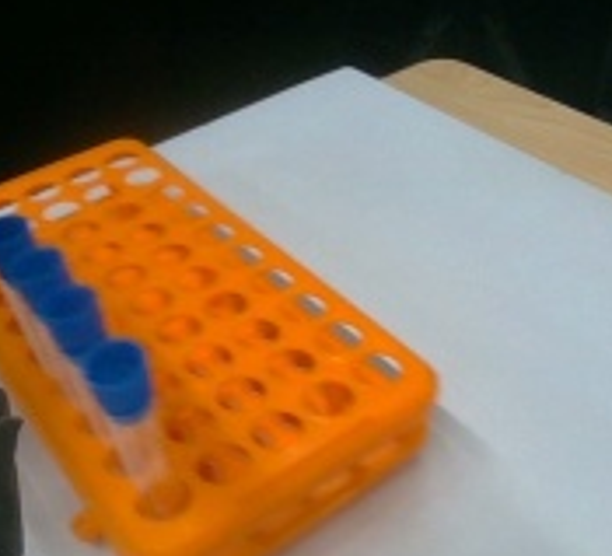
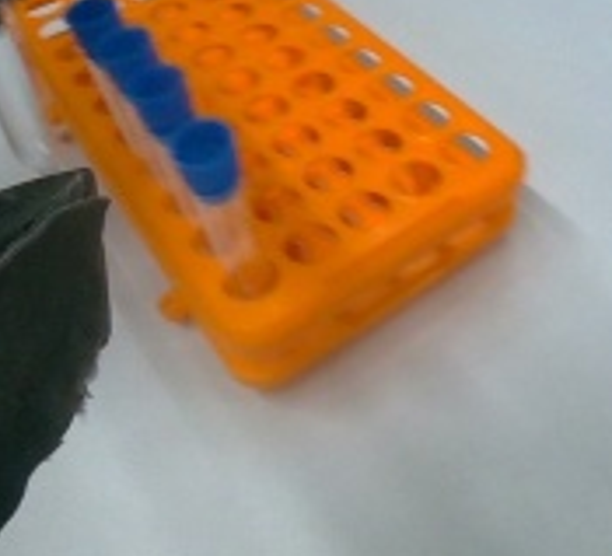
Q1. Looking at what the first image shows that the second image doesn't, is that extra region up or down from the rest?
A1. up

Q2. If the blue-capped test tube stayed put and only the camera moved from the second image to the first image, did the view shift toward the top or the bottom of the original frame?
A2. the top

